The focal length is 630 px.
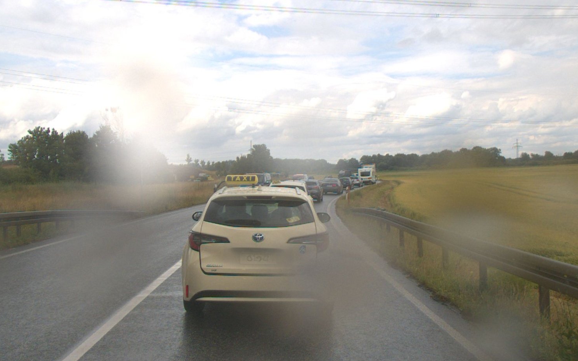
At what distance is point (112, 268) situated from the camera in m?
10.9

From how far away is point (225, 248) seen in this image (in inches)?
252

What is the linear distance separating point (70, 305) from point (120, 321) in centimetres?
122

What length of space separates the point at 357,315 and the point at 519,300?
2.46m

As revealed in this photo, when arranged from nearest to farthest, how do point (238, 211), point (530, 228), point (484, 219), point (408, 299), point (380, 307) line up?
point (238, 211)
point (380, 307)
point (408, 299)
point (530, 228)
point (484, 219)

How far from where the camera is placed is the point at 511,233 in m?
24.2

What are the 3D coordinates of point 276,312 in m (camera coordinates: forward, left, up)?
(7.23, 0.14, -1.44)

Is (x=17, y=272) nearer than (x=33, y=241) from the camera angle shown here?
Yes

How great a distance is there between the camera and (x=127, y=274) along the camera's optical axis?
10.4 m

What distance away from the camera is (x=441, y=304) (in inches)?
320

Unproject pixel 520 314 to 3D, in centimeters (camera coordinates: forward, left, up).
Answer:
(688, -250, -138)

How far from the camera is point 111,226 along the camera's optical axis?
20.9 metres

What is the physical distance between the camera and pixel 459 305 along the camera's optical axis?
7.91 meters

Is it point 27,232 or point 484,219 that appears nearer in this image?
point 27,232

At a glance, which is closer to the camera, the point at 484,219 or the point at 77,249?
the point at 77,249

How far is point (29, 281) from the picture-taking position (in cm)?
957

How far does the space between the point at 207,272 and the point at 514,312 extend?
337 cm

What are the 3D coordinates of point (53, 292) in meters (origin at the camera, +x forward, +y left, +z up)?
(8.61, 3.25, -1.47)

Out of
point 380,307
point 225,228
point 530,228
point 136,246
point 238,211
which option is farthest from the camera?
point 530,228

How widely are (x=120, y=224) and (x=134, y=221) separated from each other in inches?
63.8

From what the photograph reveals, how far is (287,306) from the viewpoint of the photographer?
639cm

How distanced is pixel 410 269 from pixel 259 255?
5300mm

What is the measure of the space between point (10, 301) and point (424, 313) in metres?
5.14
